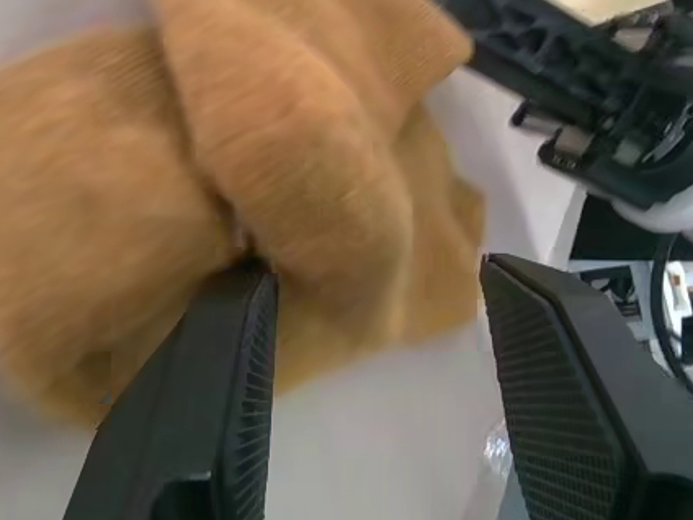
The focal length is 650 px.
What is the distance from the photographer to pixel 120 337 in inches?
3.41

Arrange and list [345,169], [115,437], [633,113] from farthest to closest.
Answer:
1. [633,113]
2. [345,169]
3. [115,437]

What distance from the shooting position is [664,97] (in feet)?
0.633

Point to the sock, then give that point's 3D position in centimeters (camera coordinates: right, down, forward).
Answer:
[288, 154], at (-0.8, -1.5, 8.8)

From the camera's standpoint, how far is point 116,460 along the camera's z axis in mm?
63

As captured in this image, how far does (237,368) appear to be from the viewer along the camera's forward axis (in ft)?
0.239

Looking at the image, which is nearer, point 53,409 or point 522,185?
point 53,409

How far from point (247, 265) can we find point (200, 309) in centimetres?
1.1

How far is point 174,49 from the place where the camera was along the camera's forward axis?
0.099 m

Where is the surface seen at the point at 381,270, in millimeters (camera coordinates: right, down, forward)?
(5, 2, 98)

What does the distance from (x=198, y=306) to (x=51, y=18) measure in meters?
0.055

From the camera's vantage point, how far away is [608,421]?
6.5 centimetres

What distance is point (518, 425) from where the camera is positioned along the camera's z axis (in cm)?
8.9

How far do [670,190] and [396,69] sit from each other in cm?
10.0

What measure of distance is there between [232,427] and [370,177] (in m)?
0.042

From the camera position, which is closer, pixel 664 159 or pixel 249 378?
pixel 249 378

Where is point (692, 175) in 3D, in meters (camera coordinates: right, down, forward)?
(0.106, -0.026, 0.199)

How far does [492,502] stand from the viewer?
225 mm
